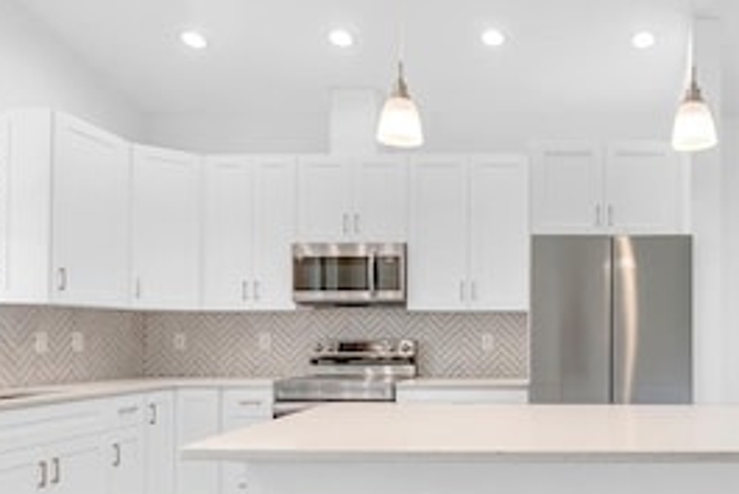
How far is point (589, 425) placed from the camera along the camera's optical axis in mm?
2496

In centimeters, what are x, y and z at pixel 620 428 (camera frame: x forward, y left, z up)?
(243, -85, -62)

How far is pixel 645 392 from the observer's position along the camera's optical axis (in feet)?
14.1

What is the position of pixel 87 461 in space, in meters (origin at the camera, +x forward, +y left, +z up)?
(4.59, 1.47, -1.20)

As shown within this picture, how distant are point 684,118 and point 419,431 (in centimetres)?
140

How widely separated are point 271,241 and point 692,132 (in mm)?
3696

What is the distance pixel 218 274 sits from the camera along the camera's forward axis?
5813 millimetres

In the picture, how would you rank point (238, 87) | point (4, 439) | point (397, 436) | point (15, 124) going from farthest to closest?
point (238, 87)
point (15, 124)
point (4, 439)
point (397, 436)

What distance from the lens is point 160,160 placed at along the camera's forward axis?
5805mm

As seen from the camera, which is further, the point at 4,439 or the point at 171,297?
the point at 171,297

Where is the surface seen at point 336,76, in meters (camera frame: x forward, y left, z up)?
(5.72, 0.16, 1.17)

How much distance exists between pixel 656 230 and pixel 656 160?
1.49 feet

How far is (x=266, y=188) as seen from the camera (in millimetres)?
5774

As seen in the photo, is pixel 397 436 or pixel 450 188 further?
pixel 450 188

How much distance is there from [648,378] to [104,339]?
3.81m

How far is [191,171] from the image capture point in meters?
5.90

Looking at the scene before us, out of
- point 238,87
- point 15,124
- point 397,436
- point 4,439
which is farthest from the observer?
point 238,87

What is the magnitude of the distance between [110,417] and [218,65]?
248cm

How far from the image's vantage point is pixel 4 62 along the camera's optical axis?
206 inches

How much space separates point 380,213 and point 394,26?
1241 mm

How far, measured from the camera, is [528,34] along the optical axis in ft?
16.1

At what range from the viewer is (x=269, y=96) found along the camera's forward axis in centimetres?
611
